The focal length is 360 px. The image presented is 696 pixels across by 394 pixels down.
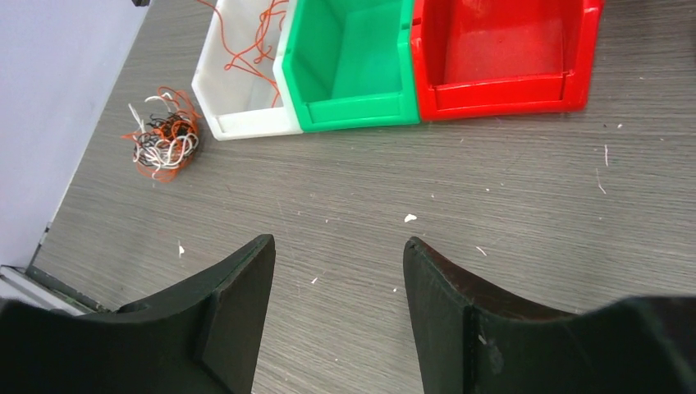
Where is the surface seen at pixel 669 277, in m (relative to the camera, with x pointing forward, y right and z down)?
(0.224, 0.207, 0.049)

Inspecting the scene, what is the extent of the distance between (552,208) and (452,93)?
11.6 cm

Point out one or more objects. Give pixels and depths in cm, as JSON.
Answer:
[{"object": "green bin", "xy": [353, 107], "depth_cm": 32.2}, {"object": "red bin", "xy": [501, 103], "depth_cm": 27.1}, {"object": "white bin", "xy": [246, 123], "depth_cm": 38.3}]

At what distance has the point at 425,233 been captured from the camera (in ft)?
0.99

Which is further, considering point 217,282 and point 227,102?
point 227,102

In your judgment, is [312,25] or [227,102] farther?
[227,102]

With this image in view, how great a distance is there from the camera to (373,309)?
30.1cm

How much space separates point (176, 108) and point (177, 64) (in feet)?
0.29

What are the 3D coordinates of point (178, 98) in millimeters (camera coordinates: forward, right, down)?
(526, -246, -154)

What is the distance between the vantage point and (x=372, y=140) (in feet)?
1.16

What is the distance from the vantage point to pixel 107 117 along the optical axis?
0.60 metres

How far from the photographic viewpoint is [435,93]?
0.29m

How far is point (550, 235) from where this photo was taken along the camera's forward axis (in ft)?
0.85

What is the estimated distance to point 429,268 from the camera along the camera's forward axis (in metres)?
0.10

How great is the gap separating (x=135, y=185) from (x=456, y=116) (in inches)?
17.72

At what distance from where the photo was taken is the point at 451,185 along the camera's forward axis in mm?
304

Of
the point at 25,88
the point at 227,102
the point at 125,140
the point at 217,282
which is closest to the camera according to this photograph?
the point at 217,282

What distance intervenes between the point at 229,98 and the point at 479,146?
0.29 meters
